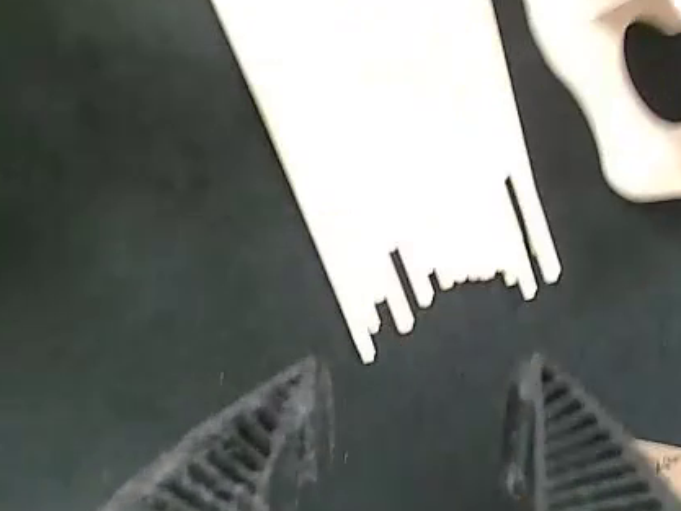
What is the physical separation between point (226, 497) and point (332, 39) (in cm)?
20.3

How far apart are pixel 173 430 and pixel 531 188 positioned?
0.529ft

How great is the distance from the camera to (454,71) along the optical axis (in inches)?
11.04

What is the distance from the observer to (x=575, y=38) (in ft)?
0.954

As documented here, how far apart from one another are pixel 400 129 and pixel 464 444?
0.404 ft

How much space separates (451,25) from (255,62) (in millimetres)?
76

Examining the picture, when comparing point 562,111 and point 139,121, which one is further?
point 562,111

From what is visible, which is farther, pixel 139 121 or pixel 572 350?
pixel 572 350

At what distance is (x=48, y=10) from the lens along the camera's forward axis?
0.250 m

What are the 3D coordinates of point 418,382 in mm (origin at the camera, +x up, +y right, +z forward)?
(-49, 30, 279)

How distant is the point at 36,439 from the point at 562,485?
0.201 metres

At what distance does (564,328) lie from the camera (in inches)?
11.52

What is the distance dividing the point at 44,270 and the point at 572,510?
20.3cm

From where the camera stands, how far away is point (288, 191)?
26.7cm

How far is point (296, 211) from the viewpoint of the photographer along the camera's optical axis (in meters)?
0.268

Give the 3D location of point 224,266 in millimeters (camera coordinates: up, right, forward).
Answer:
(-4, -40, 262)

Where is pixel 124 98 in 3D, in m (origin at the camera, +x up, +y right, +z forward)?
(0.052, -0.072, 0.255)

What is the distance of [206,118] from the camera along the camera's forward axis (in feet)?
0.856

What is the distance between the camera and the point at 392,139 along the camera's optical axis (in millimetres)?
275

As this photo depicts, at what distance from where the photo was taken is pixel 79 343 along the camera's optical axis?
252 mm
